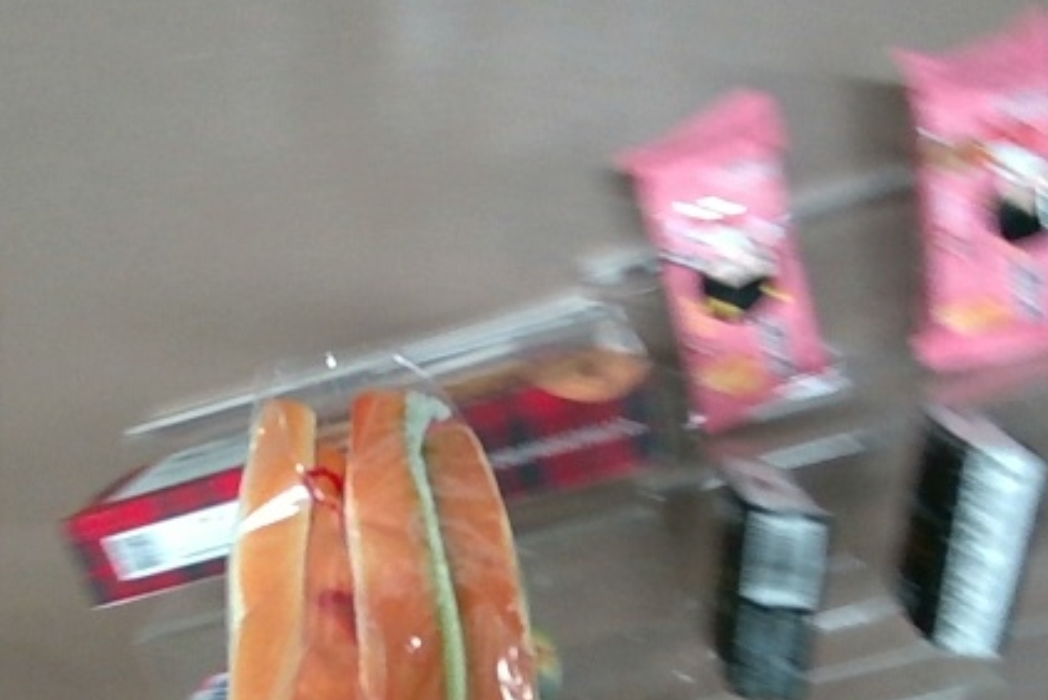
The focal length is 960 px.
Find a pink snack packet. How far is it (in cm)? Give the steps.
Position in the image: (991, 100)
Endpoints: (983, 41), (1002, 362)
Size in pixels = sqrt((1002 - 983)**2 + (362 - 41)**2) = 322 px
Real size ~ 12.3 cm
Depth = focal length * real size / size in pixels = 960 * 12.3 / 322 = 36.7 cm
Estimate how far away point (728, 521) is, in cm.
34.6
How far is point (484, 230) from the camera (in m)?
0.446
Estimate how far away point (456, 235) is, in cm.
44.8
